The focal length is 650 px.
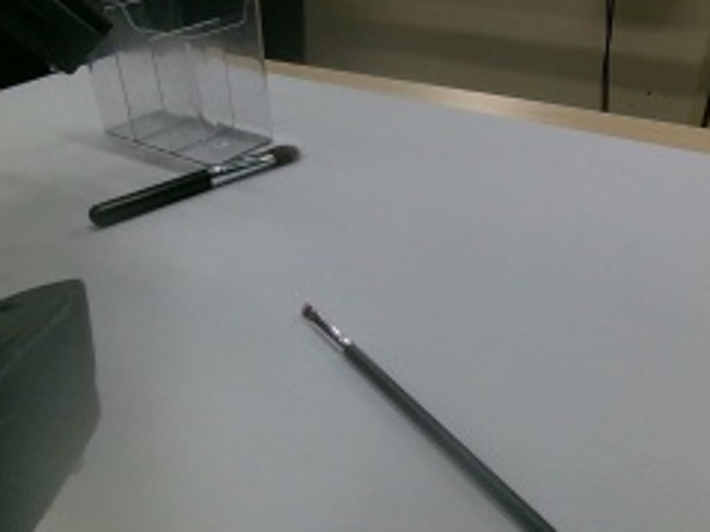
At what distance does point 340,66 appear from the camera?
1829 mm

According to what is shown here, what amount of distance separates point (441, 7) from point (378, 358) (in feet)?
4.954

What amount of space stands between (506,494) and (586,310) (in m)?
0.109

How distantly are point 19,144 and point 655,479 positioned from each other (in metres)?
0.467

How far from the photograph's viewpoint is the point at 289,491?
20.6 cm

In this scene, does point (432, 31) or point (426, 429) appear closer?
point (426, 429)

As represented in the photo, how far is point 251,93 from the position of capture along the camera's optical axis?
425 millimetres

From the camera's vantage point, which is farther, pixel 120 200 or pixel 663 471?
pixel 120 200

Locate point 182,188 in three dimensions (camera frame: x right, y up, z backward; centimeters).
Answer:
(-10.3, 4.6, -38.3)

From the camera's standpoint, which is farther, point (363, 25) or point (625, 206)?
point (363, 25)

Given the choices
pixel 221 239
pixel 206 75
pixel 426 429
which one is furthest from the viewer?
pixel 206 75

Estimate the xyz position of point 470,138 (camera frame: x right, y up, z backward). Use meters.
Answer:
(0.079, 0.088, -0.442)

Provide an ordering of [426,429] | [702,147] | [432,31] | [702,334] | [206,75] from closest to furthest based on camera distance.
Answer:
1. [426,429]
2. [702,334]
3. [206,75]
4. [702,147]
5. [432,31]

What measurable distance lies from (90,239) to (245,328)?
0.420 feet

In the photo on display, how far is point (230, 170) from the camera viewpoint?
40.2cm

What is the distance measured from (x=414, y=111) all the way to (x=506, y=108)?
101 mm

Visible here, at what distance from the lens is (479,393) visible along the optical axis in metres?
0.238

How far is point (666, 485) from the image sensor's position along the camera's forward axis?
0.656ft

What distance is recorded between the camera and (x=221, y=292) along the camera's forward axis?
0.301 m

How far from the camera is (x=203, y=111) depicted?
15.85 inches

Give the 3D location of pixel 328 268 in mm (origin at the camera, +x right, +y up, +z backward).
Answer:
(-13, -1, -315)

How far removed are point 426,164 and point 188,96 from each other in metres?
0.154

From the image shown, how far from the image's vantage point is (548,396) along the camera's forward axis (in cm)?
23.5
